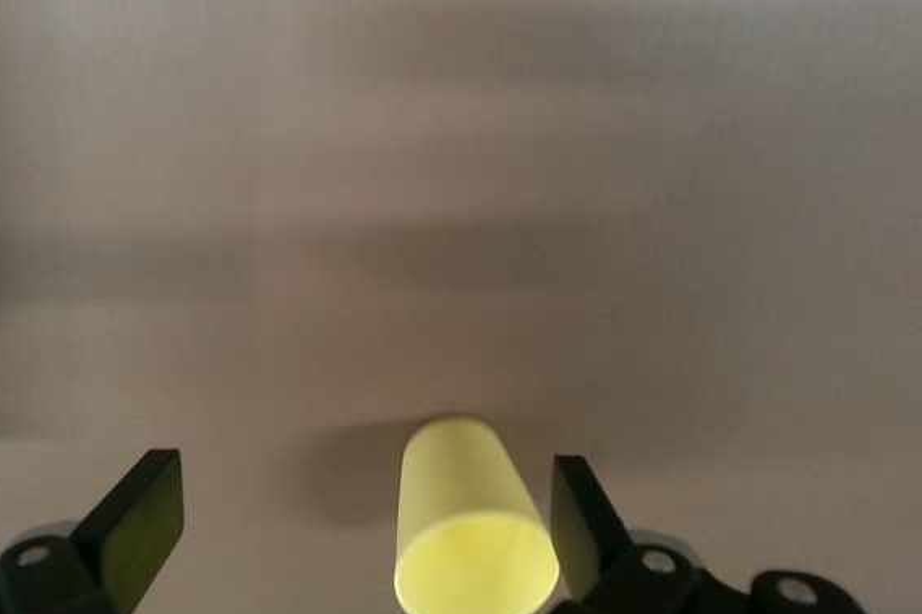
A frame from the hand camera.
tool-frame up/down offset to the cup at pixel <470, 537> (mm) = 102 down
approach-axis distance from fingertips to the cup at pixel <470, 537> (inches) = 6
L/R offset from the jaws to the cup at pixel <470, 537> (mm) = 43 to the right
